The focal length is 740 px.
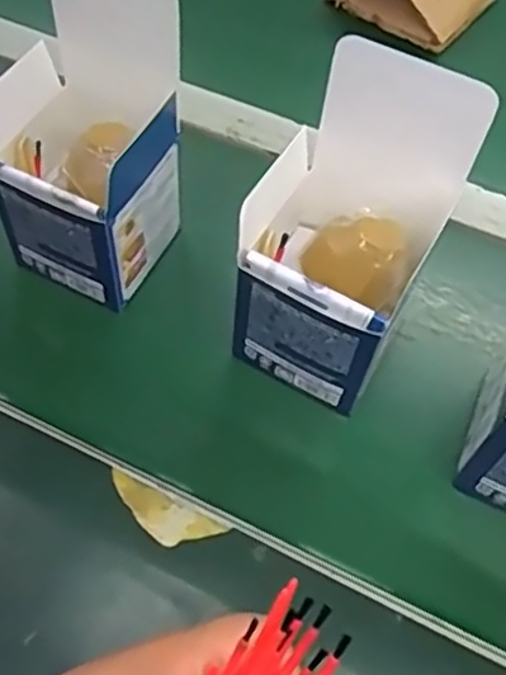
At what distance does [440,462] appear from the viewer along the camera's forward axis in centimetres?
44.9

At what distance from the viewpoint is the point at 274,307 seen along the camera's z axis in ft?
1.282

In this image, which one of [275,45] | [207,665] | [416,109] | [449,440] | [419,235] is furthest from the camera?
[275,45]

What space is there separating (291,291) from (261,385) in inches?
4.17

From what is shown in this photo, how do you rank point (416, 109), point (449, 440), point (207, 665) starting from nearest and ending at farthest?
point (207, 665)
point (416, 109)
point (449, 440)

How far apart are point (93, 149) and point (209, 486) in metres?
0.218

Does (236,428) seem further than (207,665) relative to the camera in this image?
Yes

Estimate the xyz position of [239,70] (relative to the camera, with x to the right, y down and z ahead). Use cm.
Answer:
(-1.9, -36.0, 97.6)

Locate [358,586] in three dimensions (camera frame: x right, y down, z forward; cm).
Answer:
(5.3, 12.5, 38.9)

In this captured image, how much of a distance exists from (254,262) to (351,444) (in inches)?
5.83

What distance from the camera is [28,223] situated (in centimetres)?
43.2

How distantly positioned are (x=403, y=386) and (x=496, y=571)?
114mm

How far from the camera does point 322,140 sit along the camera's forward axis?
40.1 centimetres

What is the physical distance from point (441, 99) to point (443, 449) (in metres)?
0.210

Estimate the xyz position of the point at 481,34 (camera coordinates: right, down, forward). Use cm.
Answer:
(20.6, -27.3, 65.9)

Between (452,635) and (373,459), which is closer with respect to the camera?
(452,635)

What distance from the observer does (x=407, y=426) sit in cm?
45.7

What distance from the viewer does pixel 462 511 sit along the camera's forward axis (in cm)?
44.3

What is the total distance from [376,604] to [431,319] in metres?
0.179

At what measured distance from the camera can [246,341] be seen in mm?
435

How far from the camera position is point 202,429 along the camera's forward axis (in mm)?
474

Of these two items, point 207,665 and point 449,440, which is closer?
point 207,665

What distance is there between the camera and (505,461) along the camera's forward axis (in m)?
0.376
